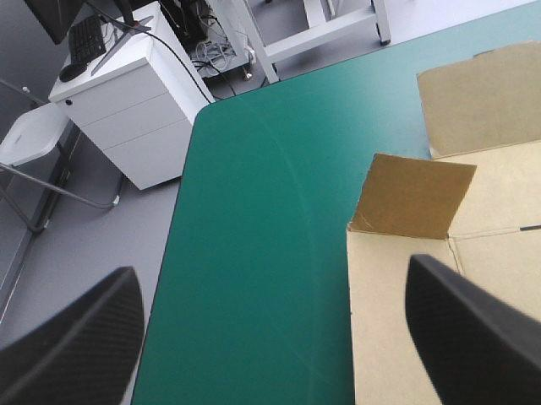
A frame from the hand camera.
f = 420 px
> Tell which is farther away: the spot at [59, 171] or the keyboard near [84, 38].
I think the spot at [59, 171].
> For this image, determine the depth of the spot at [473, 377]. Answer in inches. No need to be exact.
The depth is 3 in.
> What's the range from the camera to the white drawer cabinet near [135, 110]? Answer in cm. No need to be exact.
162 cm, roughly.
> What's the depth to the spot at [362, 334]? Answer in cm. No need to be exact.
Around 35 cm.
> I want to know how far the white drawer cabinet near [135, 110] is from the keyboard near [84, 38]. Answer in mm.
Roughly 454 mm in a straight line.
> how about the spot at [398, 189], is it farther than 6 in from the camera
Yes.
